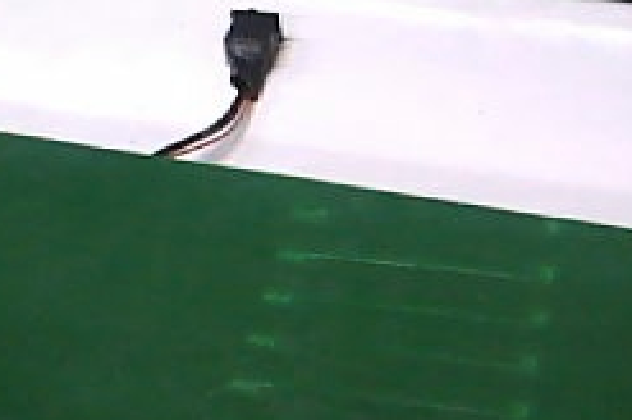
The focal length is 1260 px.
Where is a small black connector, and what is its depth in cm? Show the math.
Pixel: (252, 42)
Edges: (254, 11), (254, 98)
Apparent size = 98 - 11 = 87 px
Real size ≈ 3.7 cm
Distance = focal length × real size / apparent size = 1260 × 3.7 / 87 = 53.6 cm
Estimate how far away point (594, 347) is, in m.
0.336
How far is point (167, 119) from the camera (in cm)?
50.1
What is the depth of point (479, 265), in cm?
35.5
